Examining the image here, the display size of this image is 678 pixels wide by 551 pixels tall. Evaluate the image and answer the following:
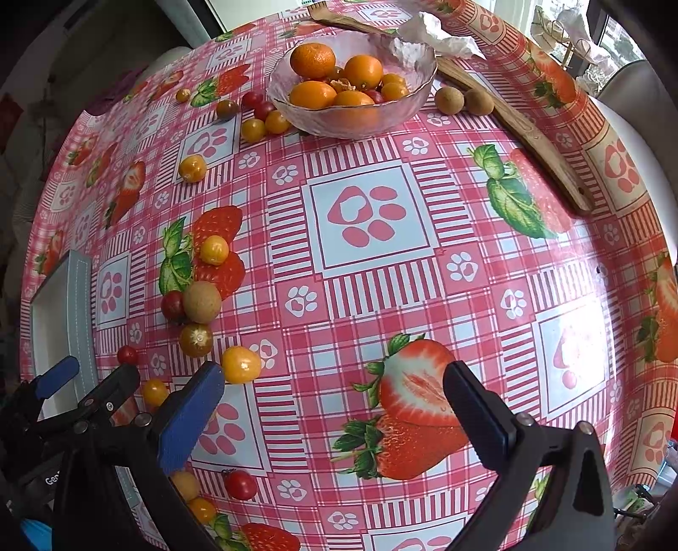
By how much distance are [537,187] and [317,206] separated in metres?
0.164

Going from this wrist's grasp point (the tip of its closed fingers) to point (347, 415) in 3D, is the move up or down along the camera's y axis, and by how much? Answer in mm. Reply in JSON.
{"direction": "down", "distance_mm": 35}

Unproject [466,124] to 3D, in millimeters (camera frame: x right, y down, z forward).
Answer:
(107, -132, 158)

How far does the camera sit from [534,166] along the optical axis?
14.0 cm

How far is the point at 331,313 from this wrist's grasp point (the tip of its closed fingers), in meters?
0.030

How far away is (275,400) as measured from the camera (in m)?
0.144

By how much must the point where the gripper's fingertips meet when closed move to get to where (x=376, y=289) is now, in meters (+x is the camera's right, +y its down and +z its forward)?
(0.024, -0.037, 0.017)

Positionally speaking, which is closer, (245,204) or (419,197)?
(419,197)

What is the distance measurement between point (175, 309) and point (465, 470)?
0.689ft

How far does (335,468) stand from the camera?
0.424 feet

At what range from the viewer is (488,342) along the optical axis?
12.8 cm

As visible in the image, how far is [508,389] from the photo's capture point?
120 millimetres

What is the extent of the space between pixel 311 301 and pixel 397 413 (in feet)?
0.266

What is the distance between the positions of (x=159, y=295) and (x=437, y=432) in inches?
8.58

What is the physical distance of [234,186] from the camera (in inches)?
7.15

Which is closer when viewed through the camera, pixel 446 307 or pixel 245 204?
pixel 446 307

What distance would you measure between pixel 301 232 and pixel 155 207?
0.160 metres

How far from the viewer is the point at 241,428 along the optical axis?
144mm

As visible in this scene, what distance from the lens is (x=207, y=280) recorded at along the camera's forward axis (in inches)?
6.67

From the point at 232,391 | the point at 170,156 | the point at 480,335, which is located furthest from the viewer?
the point at 170,156

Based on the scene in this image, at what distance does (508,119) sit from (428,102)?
71mm

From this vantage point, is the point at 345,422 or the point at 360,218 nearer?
the point at 345,422

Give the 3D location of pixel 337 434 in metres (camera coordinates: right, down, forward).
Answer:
(0.003, 0.083, 0.134)

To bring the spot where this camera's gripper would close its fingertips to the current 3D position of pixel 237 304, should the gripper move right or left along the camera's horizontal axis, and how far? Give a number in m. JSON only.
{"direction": "left", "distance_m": 0.063}

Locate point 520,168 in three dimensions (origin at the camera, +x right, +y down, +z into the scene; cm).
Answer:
(14.1, -9.1, 14.2)

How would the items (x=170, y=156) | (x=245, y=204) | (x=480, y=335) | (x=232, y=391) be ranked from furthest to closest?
(x=170, y=156)
(x=245, y=204)
(x=232, y=391)
(x=480, y=335)

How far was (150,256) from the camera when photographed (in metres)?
0.187
